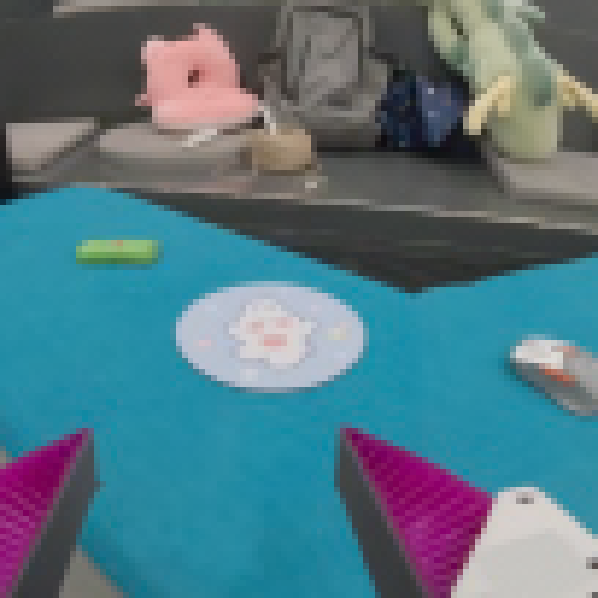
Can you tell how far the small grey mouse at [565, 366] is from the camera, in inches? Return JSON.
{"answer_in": 18}
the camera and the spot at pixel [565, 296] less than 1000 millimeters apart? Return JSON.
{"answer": true}
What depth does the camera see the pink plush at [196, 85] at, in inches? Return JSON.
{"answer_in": 53}
